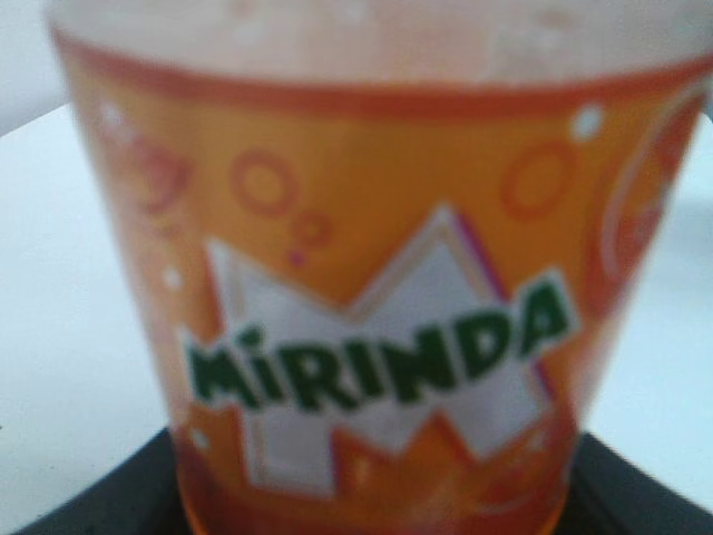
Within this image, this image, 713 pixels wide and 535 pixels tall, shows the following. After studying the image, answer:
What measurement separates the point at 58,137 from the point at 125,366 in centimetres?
26.2

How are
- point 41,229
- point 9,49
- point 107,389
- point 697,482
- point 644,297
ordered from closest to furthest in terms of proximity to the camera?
point 697,482 < point 107,389 < point 644,297 < point 41,229 < point 9,49

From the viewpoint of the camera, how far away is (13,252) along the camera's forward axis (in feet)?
1.040

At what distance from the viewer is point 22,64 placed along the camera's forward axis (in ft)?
1.344

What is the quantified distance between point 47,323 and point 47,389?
0.044m

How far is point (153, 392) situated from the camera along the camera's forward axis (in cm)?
23.6

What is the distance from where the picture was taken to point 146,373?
0.802ft

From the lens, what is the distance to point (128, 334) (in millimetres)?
264

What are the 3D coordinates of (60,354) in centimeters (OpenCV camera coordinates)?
(-13.6, 4.8, 25.4)

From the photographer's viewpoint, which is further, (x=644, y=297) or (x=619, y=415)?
(x=644, y=297)

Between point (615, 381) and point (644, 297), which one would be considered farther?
point (644, 297)

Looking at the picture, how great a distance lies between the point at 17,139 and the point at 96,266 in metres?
0.196

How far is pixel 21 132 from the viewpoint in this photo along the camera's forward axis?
43.8cm

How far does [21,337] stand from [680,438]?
0.291 meters

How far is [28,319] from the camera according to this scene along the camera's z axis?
0.895 feet

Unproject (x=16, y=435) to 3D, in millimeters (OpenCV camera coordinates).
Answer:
(-136, 74, 220)

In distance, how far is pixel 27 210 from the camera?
1.153 feet

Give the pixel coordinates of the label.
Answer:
[367,312]
